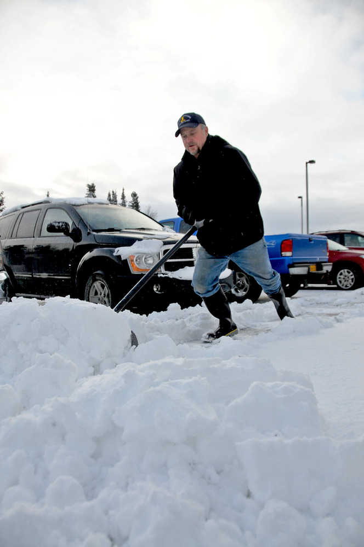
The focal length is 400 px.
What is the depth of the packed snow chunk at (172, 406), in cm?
137.8
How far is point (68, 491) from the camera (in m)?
1.17
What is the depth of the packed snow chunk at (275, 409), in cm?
147.9
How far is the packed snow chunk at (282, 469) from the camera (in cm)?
125.4
